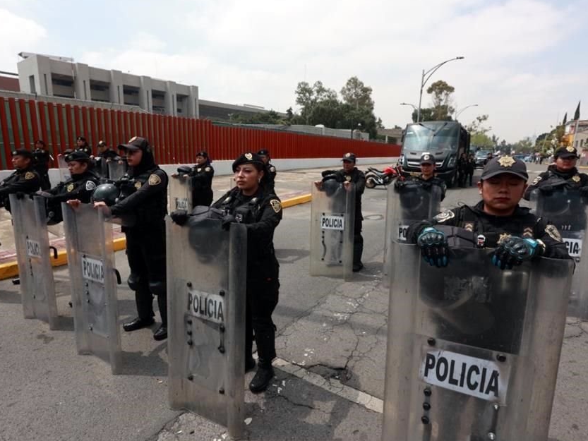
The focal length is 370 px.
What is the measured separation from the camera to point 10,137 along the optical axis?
33.9 feet

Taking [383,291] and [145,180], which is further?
[383,291]

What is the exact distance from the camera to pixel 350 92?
7103 centimetres

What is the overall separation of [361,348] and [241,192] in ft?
5.99

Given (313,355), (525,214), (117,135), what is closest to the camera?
(525,214)

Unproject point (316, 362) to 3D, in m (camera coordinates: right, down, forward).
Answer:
(0.19, 1.21, 3.19)

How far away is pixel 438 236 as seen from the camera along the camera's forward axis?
161 centimetres

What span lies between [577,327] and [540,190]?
1.57 metres

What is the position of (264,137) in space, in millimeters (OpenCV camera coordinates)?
(-1697, -4708, 21222)

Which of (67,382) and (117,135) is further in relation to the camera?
(117,135)

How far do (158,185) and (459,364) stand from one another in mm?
2695

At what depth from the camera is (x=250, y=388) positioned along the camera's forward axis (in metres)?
2.76

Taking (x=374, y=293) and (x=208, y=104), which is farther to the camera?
(x=208, y=104)

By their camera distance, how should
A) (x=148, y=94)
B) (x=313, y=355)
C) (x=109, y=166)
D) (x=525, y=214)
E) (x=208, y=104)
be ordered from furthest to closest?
(x=208, y=104)
(x=148, y=94)
(x=109, y=166)
(x=313, y=355)
(x=525, y=214)

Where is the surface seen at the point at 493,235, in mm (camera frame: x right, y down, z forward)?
(1117, 83, 2119)

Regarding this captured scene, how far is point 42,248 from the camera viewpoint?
356 centimetres

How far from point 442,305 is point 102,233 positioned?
96.3 inches

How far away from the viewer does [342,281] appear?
5.17 metres

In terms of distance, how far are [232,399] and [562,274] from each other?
1853mm

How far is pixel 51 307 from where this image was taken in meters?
3.63

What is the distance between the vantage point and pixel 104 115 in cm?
1312

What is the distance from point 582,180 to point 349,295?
297 cm

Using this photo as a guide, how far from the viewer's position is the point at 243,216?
8.41 feet
